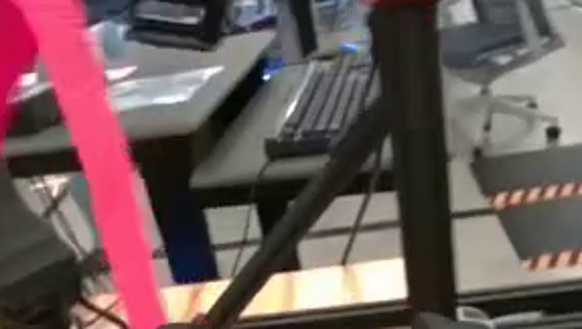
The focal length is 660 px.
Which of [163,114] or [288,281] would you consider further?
[163,114]

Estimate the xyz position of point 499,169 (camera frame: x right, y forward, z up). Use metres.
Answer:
(0.856, 2.804, -0.029)

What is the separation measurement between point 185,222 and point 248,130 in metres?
0.191

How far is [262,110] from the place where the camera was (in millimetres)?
1130

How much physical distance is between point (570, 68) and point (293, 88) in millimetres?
3165

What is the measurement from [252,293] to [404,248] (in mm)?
130

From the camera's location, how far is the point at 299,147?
0.911 metres

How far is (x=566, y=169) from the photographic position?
8.862ft

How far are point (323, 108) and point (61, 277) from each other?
1.783 feet

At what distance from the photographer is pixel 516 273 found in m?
2.074

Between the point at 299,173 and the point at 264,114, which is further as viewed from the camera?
the point at 264,114

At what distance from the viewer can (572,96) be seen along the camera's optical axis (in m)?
3.505

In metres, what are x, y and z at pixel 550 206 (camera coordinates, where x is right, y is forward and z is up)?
(0.935, 2.455, -0.158)

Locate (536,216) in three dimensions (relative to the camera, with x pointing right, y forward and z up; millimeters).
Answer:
(868, 2407, -191)

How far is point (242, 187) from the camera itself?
900 millimetres

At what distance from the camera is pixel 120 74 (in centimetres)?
125.1

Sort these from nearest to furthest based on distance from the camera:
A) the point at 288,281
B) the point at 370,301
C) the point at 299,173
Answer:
1. the point at 370,301
2. the point at 288,281
3. the point at 299,173

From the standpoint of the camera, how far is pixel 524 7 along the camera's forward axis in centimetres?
298.6

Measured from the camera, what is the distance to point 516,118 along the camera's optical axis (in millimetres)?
3308

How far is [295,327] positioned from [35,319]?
0.793ft

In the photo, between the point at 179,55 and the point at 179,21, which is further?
the point at 179,55

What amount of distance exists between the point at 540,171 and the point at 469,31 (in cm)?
70.0

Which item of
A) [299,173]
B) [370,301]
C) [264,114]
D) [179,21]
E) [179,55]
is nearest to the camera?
[179,21]
